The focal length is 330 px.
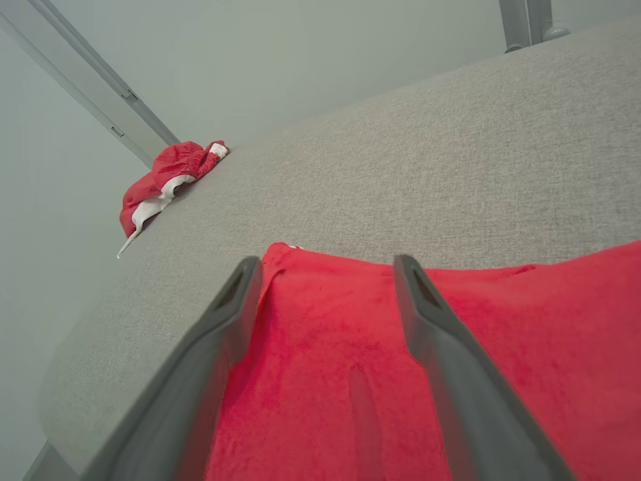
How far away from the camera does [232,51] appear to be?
2.303 ft

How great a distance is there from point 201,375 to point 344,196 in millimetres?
224

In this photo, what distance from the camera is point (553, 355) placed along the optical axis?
0.131 meters

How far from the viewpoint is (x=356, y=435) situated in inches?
5.98

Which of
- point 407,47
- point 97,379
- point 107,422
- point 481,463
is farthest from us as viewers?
point 407,47

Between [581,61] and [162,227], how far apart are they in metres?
0.492

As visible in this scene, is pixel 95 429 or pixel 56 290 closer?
pixel 95 429

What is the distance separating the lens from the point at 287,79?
71.4 cm

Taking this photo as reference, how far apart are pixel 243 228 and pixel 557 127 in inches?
10.58

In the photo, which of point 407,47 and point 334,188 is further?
point 407,47

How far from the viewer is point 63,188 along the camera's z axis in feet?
2.597

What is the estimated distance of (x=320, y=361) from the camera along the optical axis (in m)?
0.183

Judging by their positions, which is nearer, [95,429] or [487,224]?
[487,224]

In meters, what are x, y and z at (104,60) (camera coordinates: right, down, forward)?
(-0.575, -0.480, 0.840)

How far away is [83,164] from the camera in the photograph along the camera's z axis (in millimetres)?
823

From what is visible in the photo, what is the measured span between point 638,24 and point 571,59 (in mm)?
56

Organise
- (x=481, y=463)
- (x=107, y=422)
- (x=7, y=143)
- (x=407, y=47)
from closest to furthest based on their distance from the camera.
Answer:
(x=481, y=463) < (x=107, y=422) < (x=407, y=47) < (x=7, y=143)

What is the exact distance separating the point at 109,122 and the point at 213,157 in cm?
56.3

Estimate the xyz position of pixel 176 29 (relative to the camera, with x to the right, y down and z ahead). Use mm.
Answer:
(-317, -466, 702)

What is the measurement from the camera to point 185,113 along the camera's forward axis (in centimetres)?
90.1

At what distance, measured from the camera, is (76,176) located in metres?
0.811

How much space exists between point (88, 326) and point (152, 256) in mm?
115

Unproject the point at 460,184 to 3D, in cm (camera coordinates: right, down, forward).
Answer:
(9.4, -3.7, 22.2)
